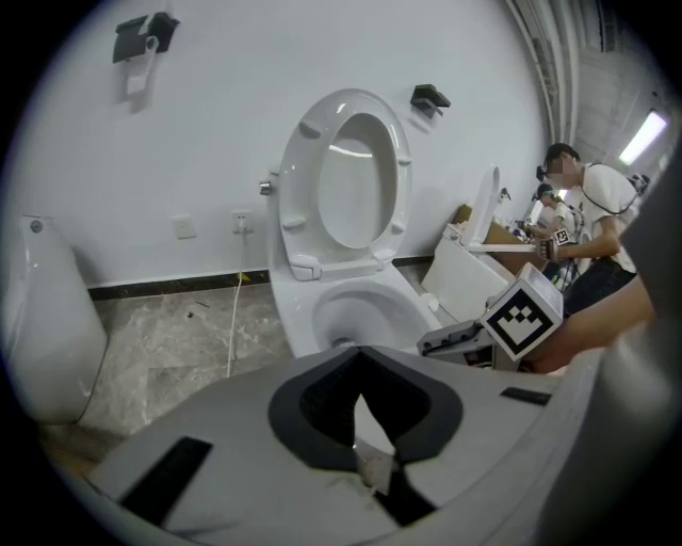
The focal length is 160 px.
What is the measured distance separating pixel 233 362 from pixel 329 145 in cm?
74.1

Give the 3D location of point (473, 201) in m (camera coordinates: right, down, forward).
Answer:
(1.105, -0.617, 1.190)

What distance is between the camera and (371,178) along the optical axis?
1.276 ft

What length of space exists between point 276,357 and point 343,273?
44.9 cm

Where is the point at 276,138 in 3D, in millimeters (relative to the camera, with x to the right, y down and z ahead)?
(-261, -452, 432)

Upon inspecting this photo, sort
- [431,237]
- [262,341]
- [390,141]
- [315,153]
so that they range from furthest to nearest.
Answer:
[431,237] → [262,341] → [390,141] → [315,153]

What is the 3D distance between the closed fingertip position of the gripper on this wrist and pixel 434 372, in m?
0.054

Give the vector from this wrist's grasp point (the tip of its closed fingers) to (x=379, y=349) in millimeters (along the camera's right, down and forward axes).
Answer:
(10, 0, -11)

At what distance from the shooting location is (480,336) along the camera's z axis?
0.165 m

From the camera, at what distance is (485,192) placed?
2.272ft

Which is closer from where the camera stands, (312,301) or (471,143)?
(312,301)

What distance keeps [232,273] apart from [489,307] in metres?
0.908

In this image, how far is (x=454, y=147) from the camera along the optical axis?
75.1 centimetres

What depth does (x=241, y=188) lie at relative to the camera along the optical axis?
487 mm

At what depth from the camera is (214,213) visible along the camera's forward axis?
0.490 m

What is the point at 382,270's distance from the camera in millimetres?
490

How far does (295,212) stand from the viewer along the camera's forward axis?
0.958 ft

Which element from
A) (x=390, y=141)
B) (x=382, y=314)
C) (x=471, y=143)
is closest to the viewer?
(x=390, y=141)

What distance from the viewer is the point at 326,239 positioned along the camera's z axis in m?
0.347

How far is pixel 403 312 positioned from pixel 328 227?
311 millimetres

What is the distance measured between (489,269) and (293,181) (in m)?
0.998

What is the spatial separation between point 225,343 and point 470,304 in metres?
1.288

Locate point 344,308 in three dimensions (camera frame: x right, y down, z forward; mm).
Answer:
(-23, 128, 500)

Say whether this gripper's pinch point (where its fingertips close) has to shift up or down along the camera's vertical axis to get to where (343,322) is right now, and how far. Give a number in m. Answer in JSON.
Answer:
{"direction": "down", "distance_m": 0.124}

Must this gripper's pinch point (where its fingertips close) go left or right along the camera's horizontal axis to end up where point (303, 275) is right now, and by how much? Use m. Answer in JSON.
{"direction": "left", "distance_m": 0.120}

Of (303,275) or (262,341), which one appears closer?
(303,275)
